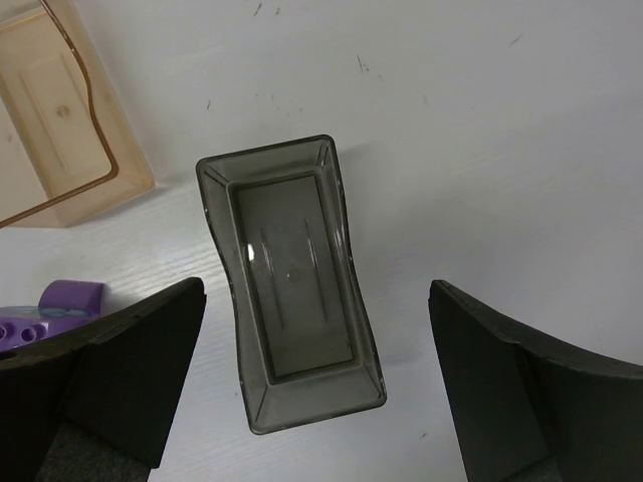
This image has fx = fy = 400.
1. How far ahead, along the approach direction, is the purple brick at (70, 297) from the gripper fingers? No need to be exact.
Looks like 5 centimeters.
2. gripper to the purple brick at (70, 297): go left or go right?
Left, as far as I can tell.
